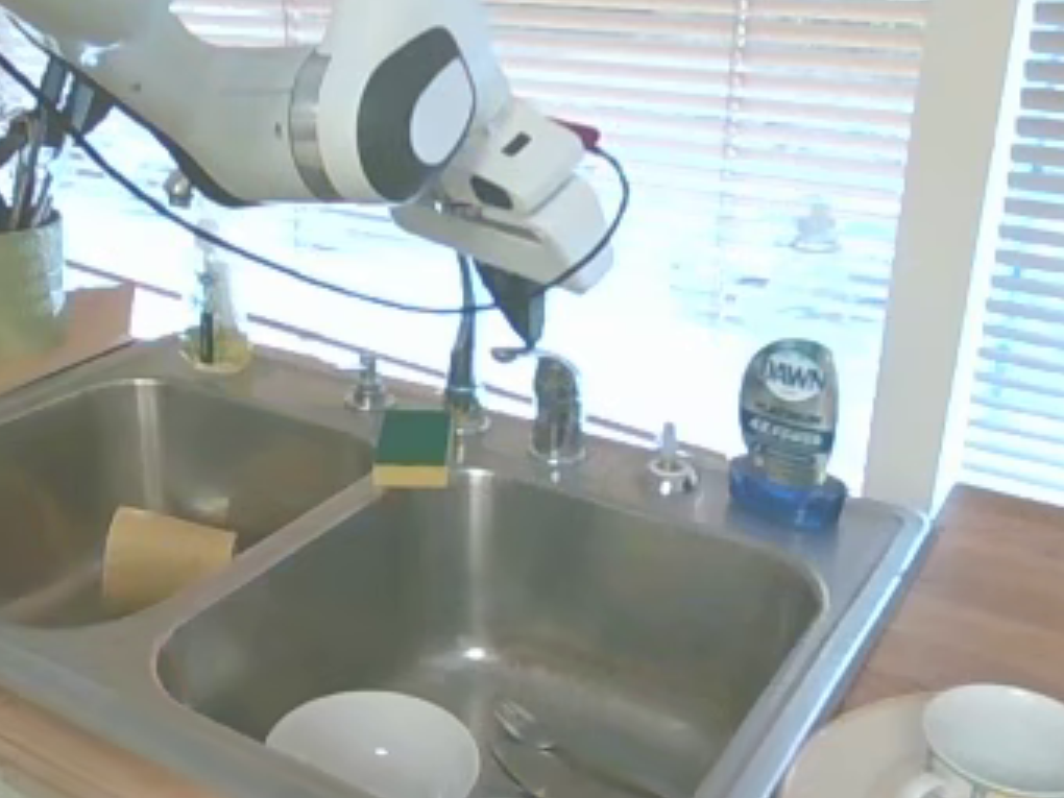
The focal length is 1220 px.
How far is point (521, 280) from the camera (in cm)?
88.9
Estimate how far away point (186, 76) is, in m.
0.71
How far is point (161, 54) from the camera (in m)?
0.68
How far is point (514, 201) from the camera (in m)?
0.77
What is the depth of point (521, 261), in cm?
84.4
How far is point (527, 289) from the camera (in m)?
0.90
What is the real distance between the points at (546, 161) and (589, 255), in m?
0.07
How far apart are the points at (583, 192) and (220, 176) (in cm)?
23.2
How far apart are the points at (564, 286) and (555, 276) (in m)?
0.009
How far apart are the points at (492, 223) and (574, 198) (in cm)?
7.2
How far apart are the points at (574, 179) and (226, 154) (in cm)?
22.4
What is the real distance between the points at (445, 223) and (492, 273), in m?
0.05
